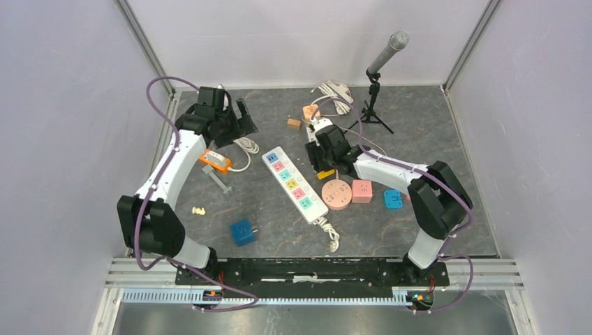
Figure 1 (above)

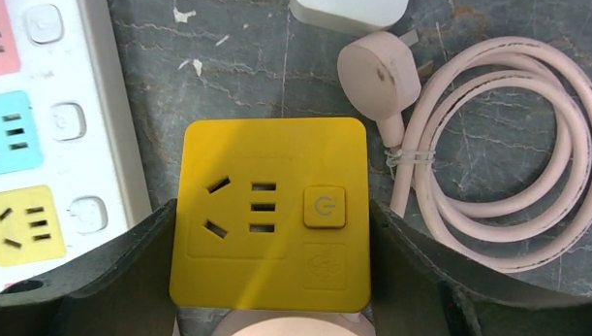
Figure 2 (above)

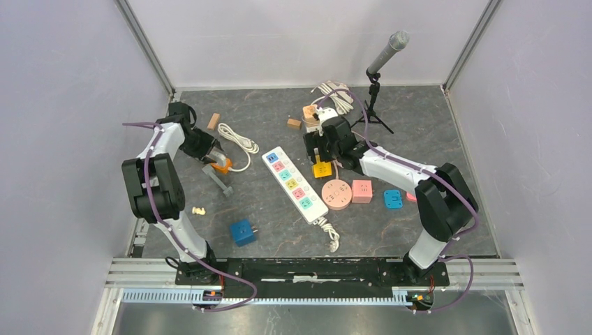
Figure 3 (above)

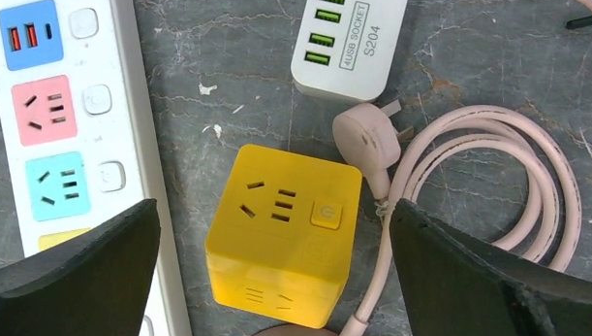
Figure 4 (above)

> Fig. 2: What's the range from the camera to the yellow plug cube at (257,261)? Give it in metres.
0.121 m.
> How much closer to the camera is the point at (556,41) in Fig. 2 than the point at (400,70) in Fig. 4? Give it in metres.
0.035 m.
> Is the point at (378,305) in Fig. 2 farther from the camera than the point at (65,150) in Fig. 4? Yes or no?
No.
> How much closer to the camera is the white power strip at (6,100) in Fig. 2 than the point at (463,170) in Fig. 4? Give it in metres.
0.064 m.
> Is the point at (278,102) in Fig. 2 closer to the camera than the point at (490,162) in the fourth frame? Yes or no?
Yes.
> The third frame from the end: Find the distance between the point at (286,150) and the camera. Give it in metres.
0.129 m.
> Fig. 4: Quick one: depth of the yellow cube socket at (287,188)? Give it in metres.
0.186 m.
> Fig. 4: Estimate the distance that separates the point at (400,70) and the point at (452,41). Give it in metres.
0.032 m.
